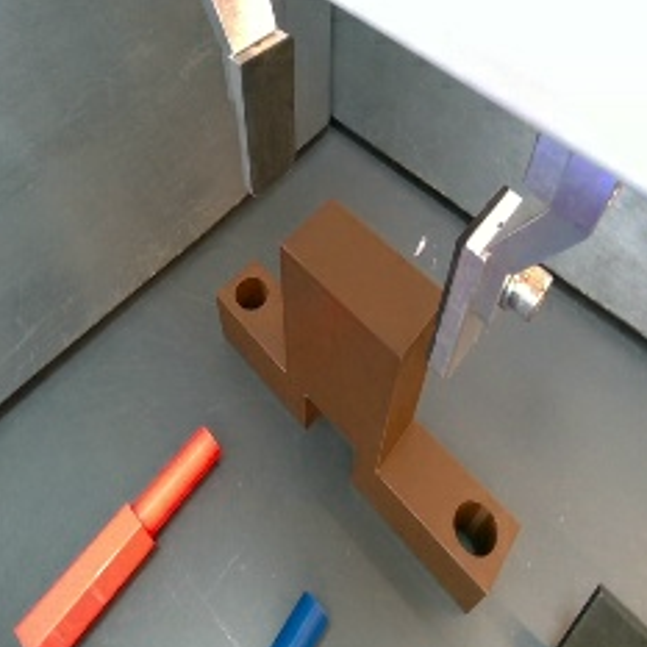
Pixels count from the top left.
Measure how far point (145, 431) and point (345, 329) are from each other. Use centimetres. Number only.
13.9

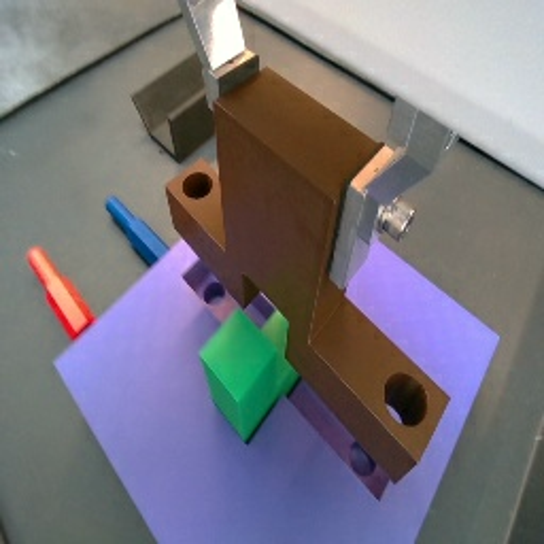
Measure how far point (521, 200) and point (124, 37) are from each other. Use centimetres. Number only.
57.9

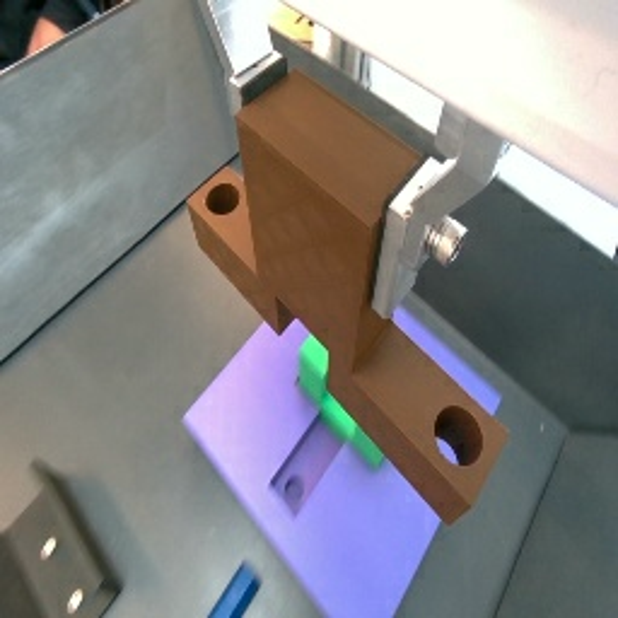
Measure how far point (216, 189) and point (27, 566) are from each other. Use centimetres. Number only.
35.3

